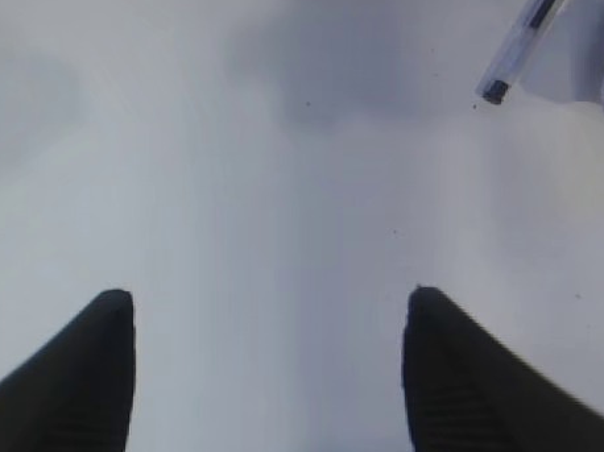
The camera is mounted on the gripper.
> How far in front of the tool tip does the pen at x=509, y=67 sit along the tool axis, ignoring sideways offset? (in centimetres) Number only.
19.0
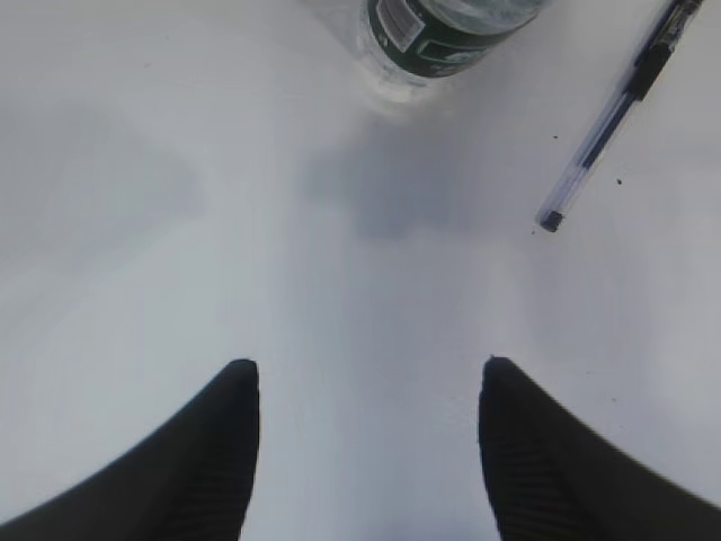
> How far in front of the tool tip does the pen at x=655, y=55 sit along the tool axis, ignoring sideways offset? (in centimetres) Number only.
20.8
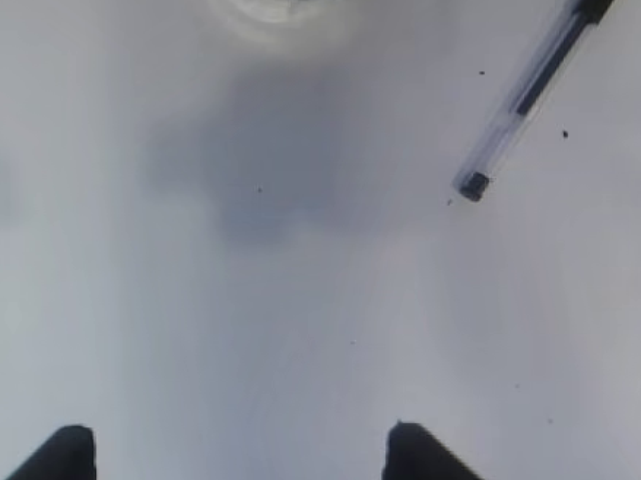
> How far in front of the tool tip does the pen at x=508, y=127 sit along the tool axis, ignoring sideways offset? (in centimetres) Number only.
18.7
